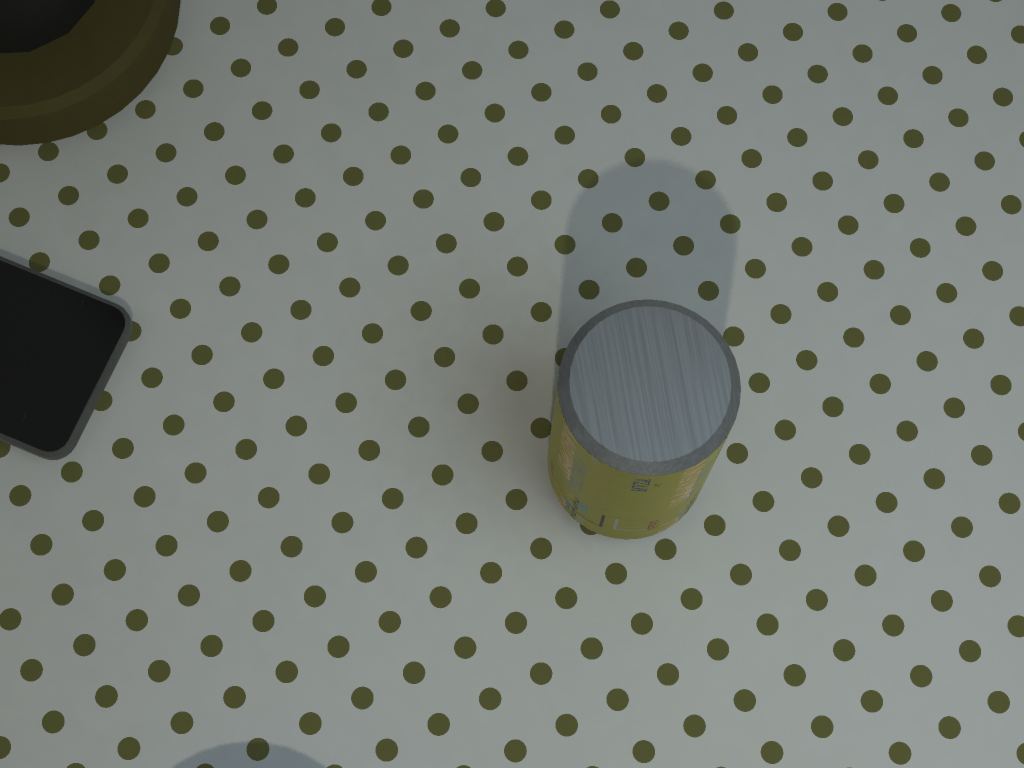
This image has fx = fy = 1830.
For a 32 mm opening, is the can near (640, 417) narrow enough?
nope
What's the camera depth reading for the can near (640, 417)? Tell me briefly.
652 mm, roughly.
